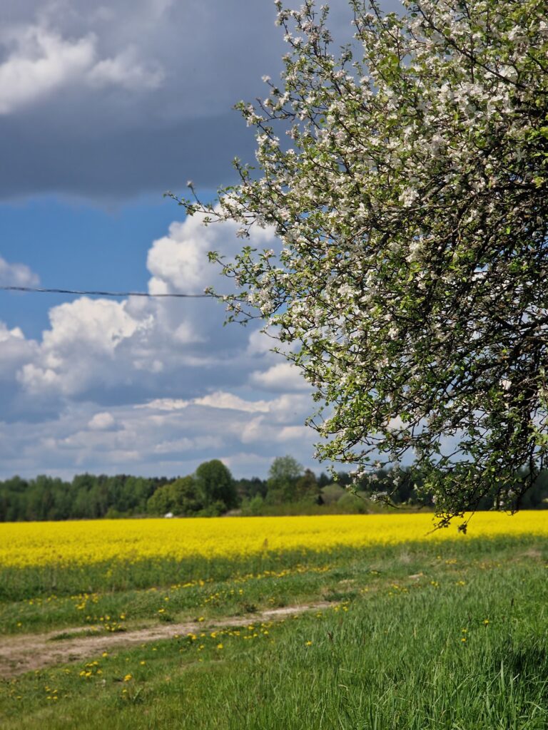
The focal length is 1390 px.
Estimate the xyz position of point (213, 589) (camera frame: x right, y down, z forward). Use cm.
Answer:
(-188, 702, 4322)

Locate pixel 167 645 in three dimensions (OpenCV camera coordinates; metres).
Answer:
(-2.34, 6.16, 30.42)

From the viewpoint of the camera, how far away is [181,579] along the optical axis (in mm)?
50469

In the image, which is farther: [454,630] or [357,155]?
[454,630]

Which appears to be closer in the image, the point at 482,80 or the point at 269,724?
the point at 482,80

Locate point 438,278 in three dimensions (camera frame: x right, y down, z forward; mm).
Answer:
(1439, -758, 12125)

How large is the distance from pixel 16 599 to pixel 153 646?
1732cm

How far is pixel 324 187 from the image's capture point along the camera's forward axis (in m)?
15.7

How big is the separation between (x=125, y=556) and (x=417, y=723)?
157ft

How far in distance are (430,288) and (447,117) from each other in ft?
5.24

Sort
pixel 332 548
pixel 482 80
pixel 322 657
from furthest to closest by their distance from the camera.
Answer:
pixel 332 548
pixel 322 657
pixel 482 80

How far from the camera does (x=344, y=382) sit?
13391 millimetres

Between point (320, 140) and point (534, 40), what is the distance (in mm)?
6051

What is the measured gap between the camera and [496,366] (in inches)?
549

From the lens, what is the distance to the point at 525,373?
46.2ft

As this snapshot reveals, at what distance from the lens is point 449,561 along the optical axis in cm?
5144

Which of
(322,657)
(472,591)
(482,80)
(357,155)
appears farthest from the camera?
(472,591)

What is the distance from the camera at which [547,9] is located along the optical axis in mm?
11102

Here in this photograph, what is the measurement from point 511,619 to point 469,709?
833 centimetres

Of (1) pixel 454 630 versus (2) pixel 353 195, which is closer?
(2) pixel 353 195

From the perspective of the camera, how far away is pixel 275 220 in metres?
16.7

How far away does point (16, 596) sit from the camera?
153 ft

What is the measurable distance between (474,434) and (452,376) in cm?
124
